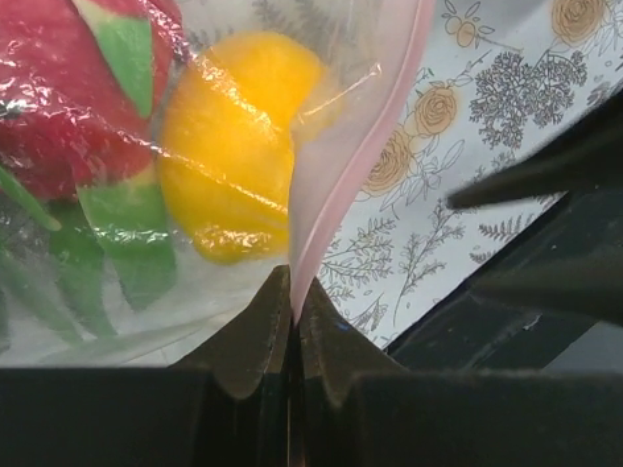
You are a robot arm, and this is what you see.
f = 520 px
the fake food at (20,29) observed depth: 19.7 centimetres.
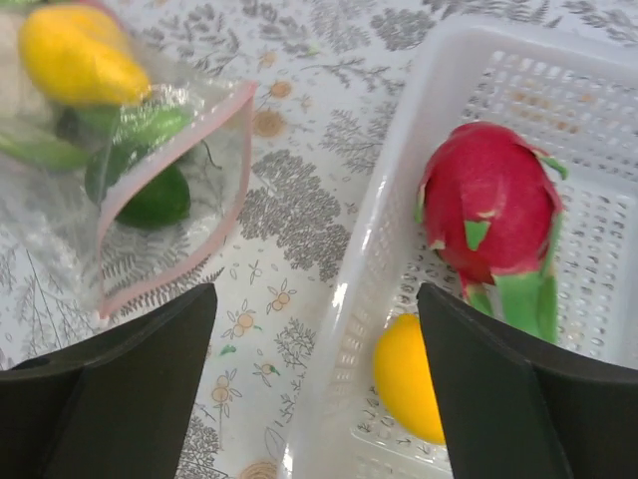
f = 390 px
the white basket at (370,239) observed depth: 23.9 centimetres.
